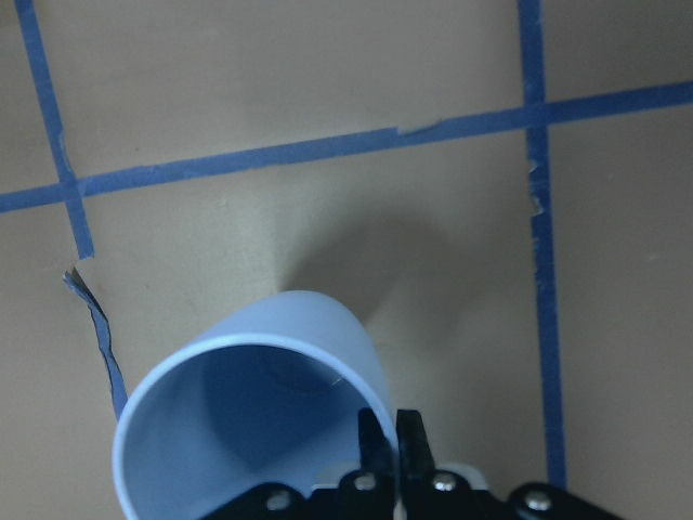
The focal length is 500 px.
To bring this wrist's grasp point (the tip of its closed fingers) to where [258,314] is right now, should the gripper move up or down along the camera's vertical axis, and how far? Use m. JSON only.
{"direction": "up", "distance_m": 0.038}

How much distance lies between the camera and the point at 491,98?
0.772ft

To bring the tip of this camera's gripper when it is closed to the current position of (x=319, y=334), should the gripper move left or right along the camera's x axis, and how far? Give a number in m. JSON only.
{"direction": "left", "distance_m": 0.022}

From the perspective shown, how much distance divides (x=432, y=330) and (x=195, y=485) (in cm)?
14.0

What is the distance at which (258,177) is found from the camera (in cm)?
25.6

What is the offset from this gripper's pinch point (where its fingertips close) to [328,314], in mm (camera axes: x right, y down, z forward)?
(-21, -36, 44)

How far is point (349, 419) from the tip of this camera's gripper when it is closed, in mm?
60

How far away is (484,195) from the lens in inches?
9.65

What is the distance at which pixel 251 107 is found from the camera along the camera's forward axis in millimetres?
249

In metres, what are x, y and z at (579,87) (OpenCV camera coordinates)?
(0.106, -0.080, 0.230)

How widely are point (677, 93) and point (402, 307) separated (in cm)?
16.0

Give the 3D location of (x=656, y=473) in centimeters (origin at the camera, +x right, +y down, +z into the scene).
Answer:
(16.3, 11.3, 26.5)

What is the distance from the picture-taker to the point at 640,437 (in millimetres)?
262

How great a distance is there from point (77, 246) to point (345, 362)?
7.94 inches

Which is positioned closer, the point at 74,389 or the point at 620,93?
the point at 620,93

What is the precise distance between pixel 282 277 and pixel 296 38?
0.389 ft

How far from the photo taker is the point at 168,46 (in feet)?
0.81

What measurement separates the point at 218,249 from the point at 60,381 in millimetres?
130

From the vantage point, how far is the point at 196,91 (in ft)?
0.82

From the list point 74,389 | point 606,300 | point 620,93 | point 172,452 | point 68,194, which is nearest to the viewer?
point 172,452

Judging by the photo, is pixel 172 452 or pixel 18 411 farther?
pixel 18 411

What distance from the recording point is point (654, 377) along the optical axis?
0.26 m

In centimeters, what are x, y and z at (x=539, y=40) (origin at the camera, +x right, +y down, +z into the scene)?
(8.7, -10.1, 22.8)

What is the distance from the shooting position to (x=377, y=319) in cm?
26.5

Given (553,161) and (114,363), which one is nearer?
(553,161)

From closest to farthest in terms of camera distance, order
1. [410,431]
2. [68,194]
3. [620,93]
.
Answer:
[410,431] → [620,93] → [68,194]

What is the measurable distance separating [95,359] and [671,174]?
0.32m
